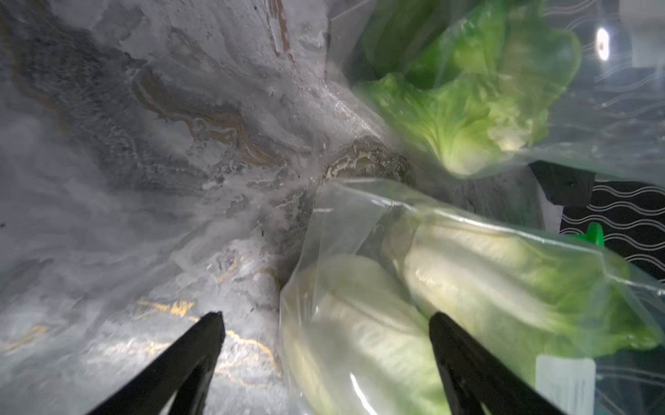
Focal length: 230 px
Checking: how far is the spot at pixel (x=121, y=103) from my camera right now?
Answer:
It's roughly 11.2 centimeters from the lens.
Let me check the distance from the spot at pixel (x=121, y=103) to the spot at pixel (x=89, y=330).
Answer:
10.2 centimeters or so.
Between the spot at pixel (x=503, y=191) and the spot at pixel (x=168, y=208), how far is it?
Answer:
Looks like 45.3 centimeters.
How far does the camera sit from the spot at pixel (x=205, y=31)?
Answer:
That's 13.0 centimeters.
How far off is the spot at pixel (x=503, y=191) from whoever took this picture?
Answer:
Roughly 38.1 centimeters.
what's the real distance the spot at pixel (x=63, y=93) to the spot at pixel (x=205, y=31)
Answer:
Roughly 7.1 centimeters.
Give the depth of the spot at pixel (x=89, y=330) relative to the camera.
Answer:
Around 11.0 centimeters.
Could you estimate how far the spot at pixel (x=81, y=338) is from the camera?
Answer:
The camera is 10.8 centimeters from the spot at pixel (x=81, y=338).
